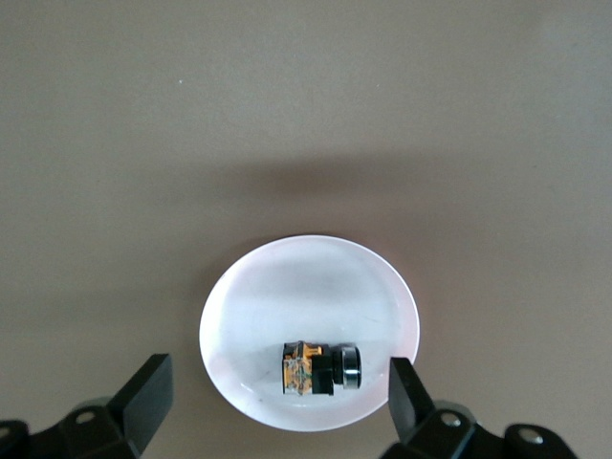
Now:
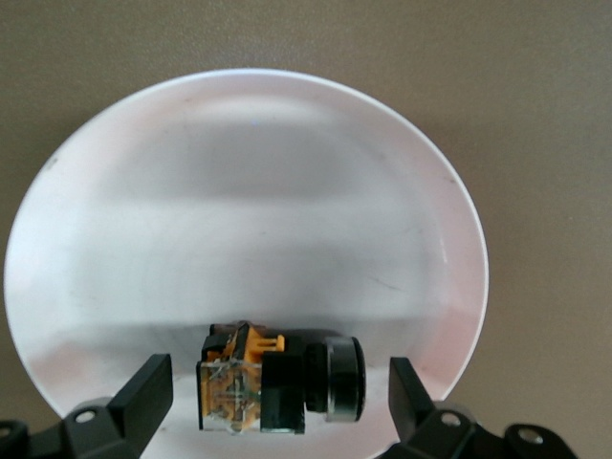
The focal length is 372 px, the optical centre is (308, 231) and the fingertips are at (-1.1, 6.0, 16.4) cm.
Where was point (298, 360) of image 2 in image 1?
[328, 358]
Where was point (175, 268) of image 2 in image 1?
[267, 316]
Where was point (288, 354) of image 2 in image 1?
[323, 355]
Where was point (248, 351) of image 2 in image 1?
[304, 354]
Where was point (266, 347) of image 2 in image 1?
[312, 352]
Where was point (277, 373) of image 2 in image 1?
[318, 364]
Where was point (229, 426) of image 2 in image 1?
[297, 391]
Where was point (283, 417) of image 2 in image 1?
[322, 387]
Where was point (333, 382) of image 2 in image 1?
[345, 368]
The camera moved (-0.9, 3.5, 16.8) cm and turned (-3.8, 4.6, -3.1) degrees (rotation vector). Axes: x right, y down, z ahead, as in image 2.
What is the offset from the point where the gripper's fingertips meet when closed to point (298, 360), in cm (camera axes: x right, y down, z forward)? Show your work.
In image 1: (328, 358)
Lens distortion: small, but the shift is too small to rely on once the turn is undone
Depth ≈ 14.7 cm
Right of the camera = (x - centre x) * depth / focal length = (298 - 308) * 14.7 / 372 = -0.4 cm
Down from the camera = (y - centre y) * depth / focal length = (360 - 231) * 14.7 / 372 = 5.1 cm
Offset = (right, down, depth) - fingertips = (-0.4, 5.1, 14.7) - (-1.1, 6.0, 16.4) = (0.7, -0.9, -1.7) cm
Between the fingers? maybe
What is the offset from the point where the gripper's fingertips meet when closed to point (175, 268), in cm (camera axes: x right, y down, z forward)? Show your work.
In image 1: (267, 316)
Lens distortion: small
With the camera's turn undone = (267, 316) rotated by (3.8, -4.6, 3.1) degrees = (233, 288)
Parallax in x = 233 - 175 = 58 px
Pixels from centre = 233 - 308 = -75 px
Depth = (focal length * move right - pixels from centre * move ahead) / parallax = (372 * (-0.9) - (-75) * 16.8) / 58 = (-334.8 - (-1260)) / 58 = 925.2 / 58 = 16.0 cm
Right of the camera = (x - centre x) * depth / focal length = (175 - 308) * 16.0 / 372 = -5.7 cm
Down from the camera = (y - centre y) * depth / focal length = (268 - 231) * 16.0 / 372 = 1.6 cm
Offset = (right, down, depth) - fingertips = (-5.7, 1.6, 16.0) - (-1.1, 6.0, 16.4) = (-4.6, -4.4, -0.4) cm
Between the fingers? no
